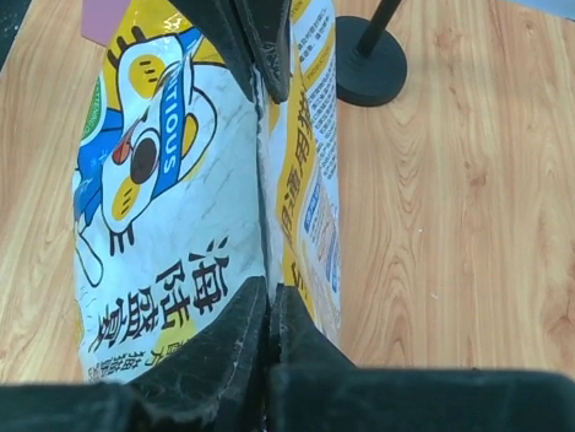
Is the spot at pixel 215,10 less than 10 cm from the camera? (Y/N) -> N
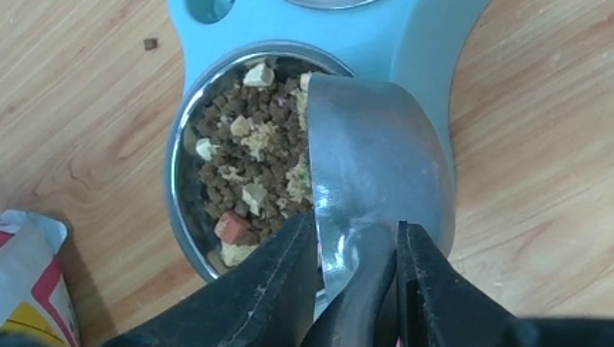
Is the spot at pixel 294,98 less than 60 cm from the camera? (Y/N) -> Y
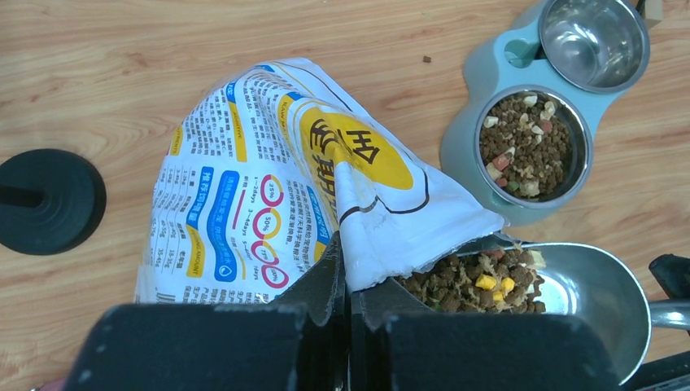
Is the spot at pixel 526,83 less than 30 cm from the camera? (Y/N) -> N
